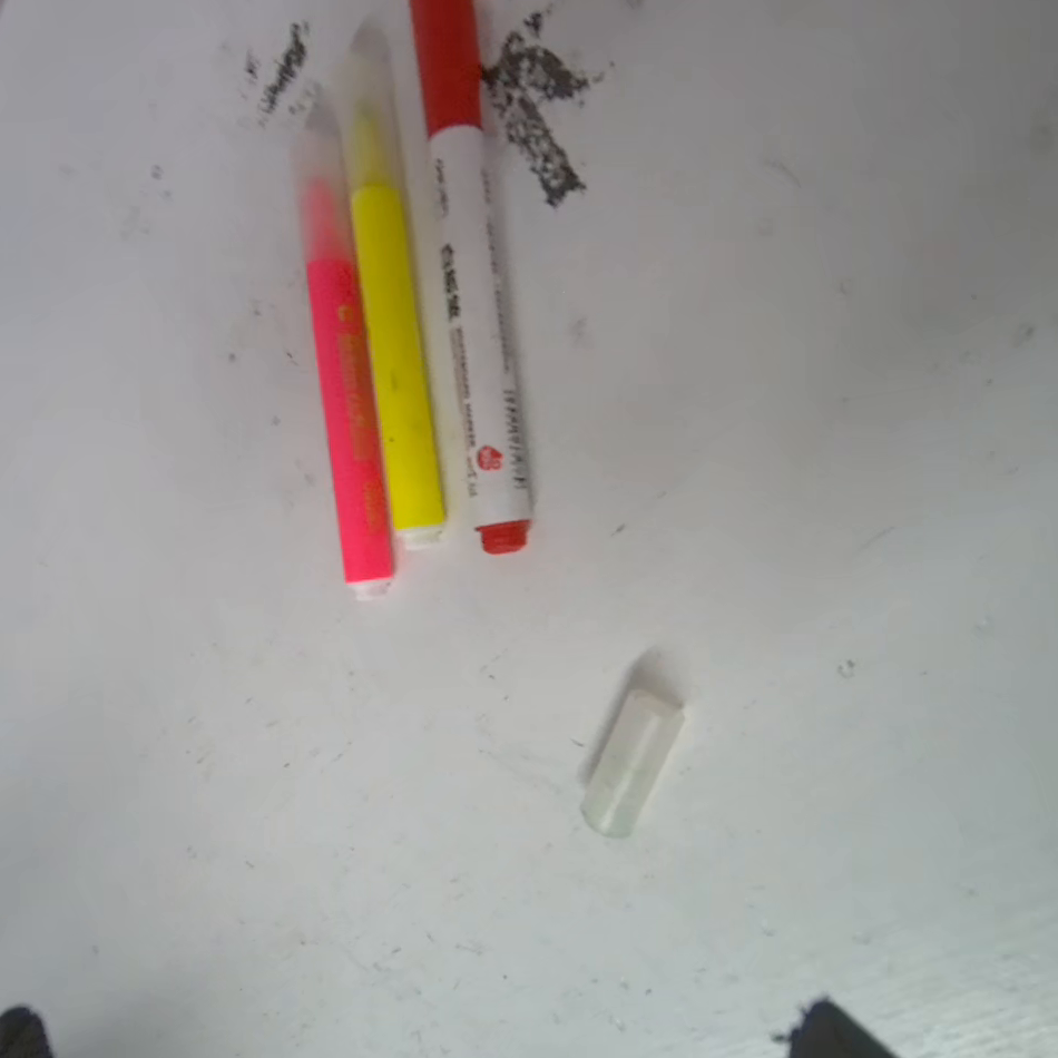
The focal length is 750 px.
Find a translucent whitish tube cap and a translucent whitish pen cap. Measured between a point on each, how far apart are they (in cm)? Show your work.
Translucent whitish tube cap: at (650, 719), depth ≈ 19.6 cm
Translucent whitish pen cap: at (316, 154), depth ≈ 24.0 cm
Difference in the image plane ≈ 18.8 cm
Depth difference = 24.0 - 19.6 = 4.4 cm
Distance = sqrt(difference in the image plane^2 + depth difference^2) = sqrt(18.8^2 + 4.4^2) = 19.3 cm
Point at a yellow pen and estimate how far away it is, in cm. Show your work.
Location: (369, 79)
Opposite edges: (357, 34), (420, 544)
Size in the image = sqrt((420 - 357)^2 + (544 - 34)^2) = 514 px
Real size ≈ 14.7 cm
Depth = focal length * real size / size in the image = 750 * 14.7 / 514 = 21.4 cm
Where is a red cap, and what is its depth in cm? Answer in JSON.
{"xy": [442, 0], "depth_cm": 20.0}
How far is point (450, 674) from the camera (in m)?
0.24
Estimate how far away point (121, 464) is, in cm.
30.4
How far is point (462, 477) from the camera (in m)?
0.23
